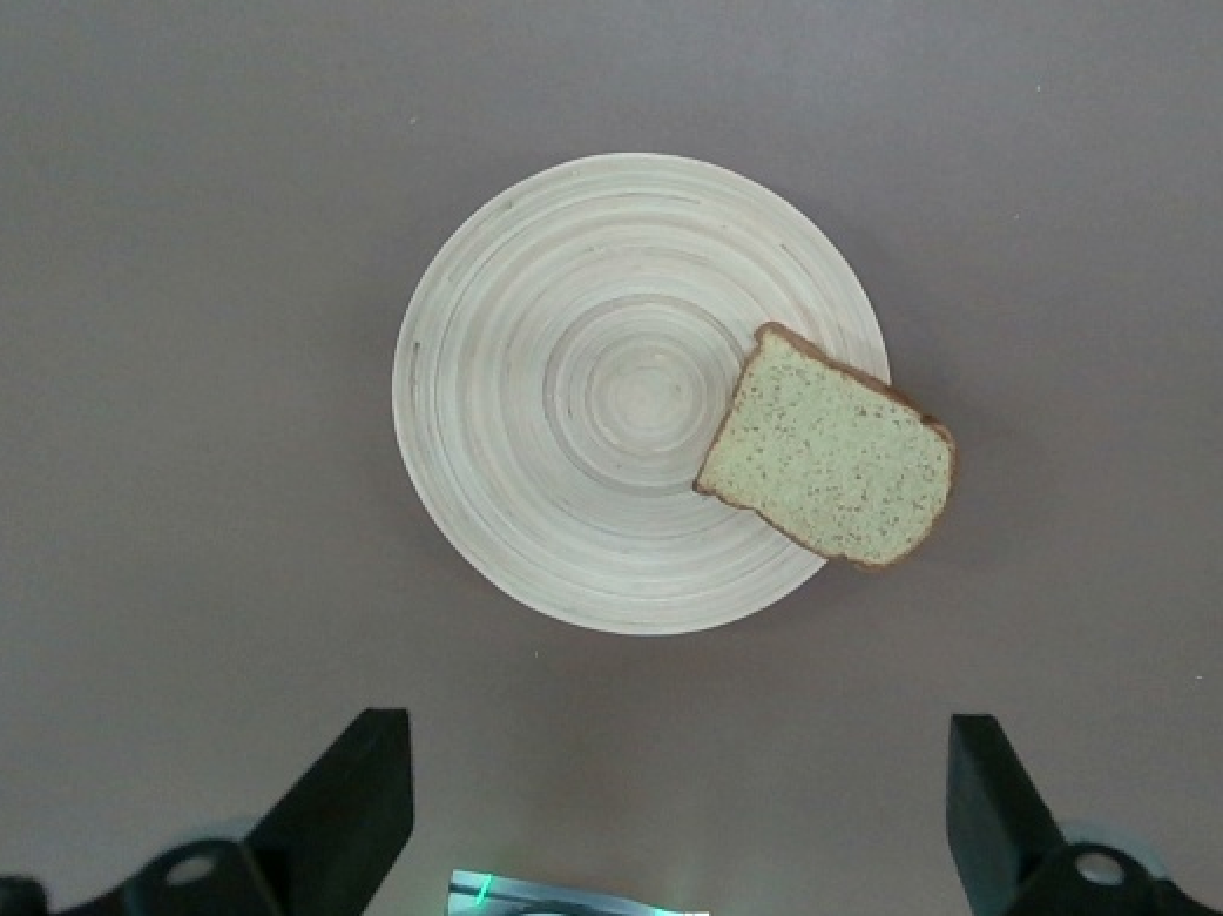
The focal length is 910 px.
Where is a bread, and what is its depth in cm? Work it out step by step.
Pixel: (820, 447)
Edges: (733, 404), (938, 513)
Size in pixels = sqrt((938 - 733)^2 + (513 - 404)^2) = 232 px
Actual size ≈ 13.7 cm
Distance from the camera = focal length * actual size / size in pixels = 910 * 13.7 / 232 = 53.7 cm
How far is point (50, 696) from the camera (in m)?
0.644
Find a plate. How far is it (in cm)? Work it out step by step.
Pixel: (580, 327)
Edges: (551, 613), (712, 164)
Size in pixels = sqrt((712 - 551)^2 + (613 - 164)^2) = 477 px
Actual size ≈ 30.0 cm
Distance from the camera = focal length * actual size / size in pixels = 910 * 30.0 / 477 = 57.2 cm
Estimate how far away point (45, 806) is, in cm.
66.7
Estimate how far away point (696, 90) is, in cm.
53.9
